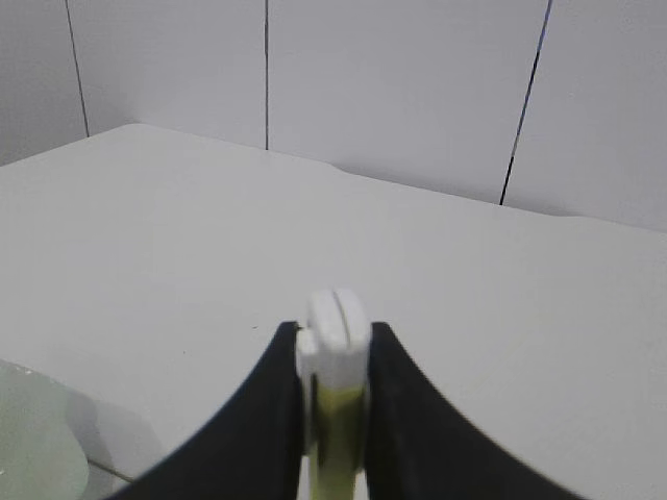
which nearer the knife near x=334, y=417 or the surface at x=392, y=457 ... surface at x=392, y=457
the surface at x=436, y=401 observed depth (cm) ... 8
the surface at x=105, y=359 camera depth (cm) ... 43
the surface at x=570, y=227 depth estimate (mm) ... 694
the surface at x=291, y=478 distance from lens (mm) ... 83
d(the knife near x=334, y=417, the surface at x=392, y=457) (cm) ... 3
